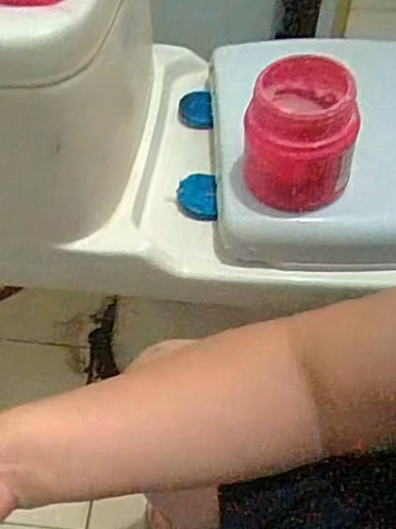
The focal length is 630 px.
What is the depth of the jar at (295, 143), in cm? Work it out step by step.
Edge pixels: (301, 55), (301, 213)
Real size ~ 14.4 cm
Apparent size = 213 - 55 = 158 px
Depth = focal length * real size / apparent size = 630 * 14.4 / 158 = 57.4 cm
